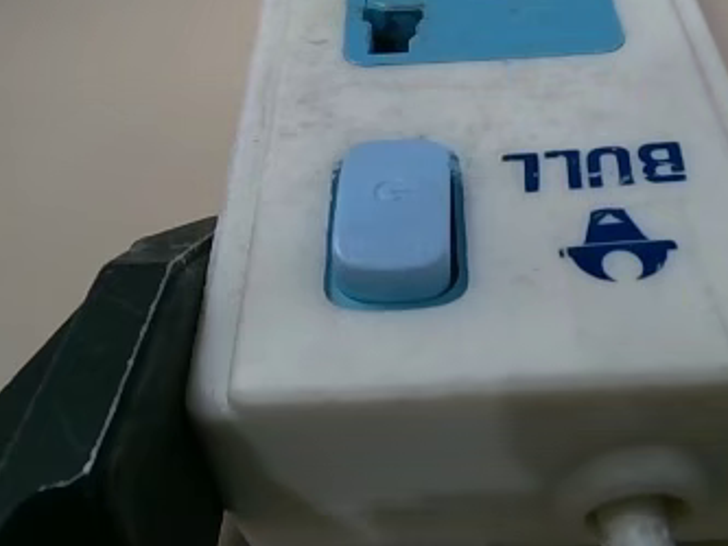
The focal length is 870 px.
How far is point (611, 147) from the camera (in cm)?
8.3
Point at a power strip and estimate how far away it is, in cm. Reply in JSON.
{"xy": [517, 302], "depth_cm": 7.2}
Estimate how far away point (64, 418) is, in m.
0.061
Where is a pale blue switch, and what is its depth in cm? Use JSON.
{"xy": [390, 219], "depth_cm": 7.4}
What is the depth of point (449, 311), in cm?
7.1
